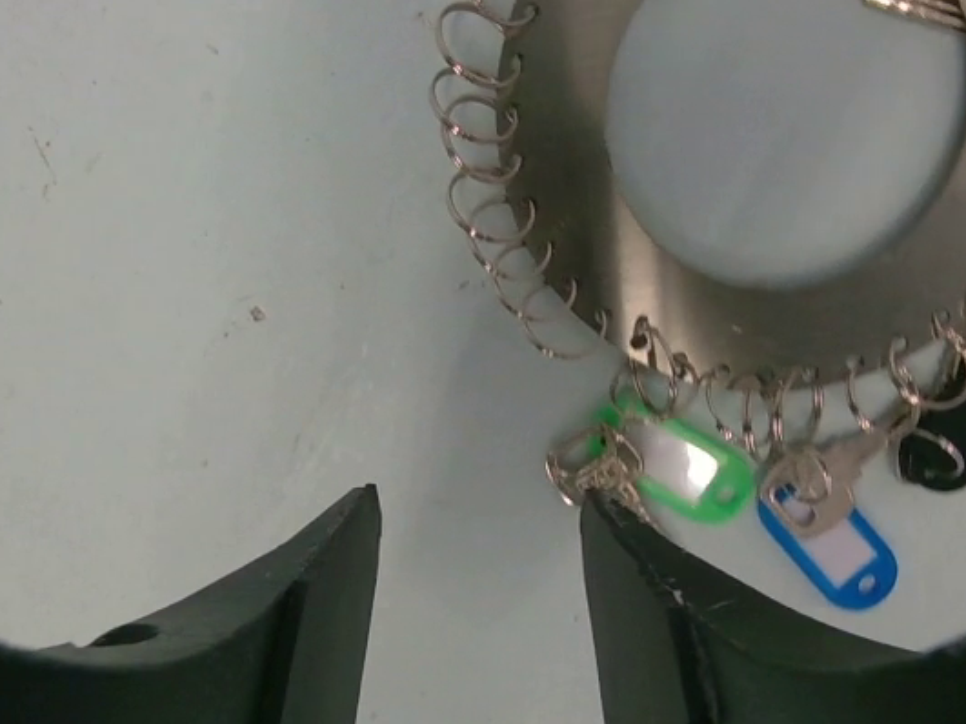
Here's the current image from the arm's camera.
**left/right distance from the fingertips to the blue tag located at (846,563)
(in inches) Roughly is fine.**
Best guess: 4 inches right.

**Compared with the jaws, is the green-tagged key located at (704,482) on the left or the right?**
I'm going with right.

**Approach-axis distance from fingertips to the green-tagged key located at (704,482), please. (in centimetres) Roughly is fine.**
It's 3 centimetres.

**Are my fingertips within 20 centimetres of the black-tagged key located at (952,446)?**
yes

